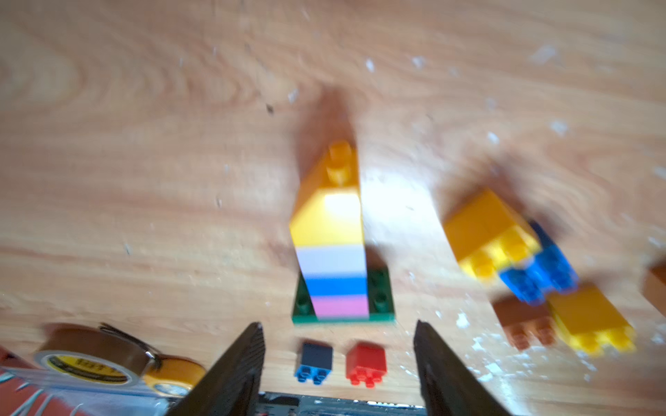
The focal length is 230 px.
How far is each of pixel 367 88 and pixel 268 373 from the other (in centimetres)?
32.7

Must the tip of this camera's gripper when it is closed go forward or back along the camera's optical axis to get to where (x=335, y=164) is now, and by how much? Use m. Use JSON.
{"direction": "back", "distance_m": 0.020}

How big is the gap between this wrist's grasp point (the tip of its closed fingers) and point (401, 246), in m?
0.072

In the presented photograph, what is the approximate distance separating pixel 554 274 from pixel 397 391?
10.87 inches

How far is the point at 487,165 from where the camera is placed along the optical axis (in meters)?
0.115

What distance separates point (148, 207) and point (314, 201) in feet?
0.395

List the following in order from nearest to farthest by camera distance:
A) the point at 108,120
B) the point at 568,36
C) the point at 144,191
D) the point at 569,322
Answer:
the point at 568,36 → the point at 108,120 → the point at 144,191 → the point at 569,322

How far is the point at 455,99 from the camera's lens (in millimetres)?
97

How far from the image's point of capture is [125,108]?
0.104m

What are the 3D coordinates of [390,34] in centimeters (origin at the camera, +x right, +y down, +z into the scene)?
(2.0, -5.7, 8.5)

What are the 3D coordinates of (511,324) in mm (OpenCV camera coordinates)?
(127, 84, 169)

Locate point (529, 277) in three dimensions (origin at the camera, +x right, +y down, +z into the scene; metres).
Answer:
(0.110, 0.041, 0.132)

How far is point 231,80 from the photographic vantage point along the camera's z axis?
3.77 inches

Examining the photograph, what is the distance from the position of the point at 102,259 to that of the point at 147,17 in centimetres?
16.6

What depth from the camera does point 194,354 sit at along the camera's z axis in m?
0.263

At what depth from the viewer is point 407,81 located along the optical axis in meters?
0.094

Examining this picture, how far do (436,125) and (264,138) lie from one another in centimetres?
7.9

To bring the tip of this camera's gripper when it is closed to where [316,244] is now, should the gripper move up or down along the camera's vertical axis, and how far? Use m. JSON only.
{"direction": "up", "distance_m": 0.035}

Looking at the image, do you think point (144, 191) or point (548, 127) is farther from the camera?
point (144, 191)

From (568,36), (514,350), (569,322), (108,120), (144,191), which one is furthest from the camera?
(514,350)

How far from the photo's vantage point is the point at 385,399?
13.19 inches

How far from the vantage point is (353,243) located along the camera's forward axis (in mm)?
90

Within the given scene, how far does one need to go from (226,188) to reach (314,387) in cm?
31.1

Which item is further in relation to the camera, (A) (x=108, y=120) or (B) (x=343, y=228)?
(A) (x=108, y=120)

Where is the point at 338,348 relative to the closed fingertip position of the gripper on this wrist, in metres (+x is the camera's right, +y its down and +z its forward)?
(0.002, 0.092, 0.146)

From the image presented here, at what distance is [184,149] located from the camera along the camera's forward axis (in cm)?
11.4

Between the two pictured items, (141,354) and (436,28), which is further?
(141,354)
